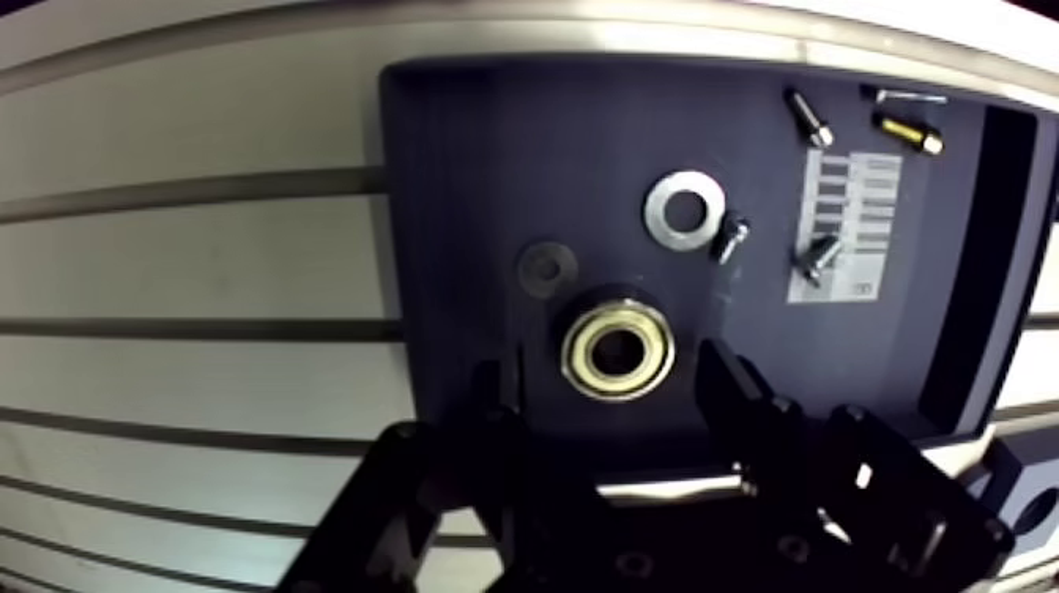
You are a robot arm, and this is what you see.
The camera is 6.7 in above the table.
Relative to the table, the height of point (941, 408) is 0.7 in.
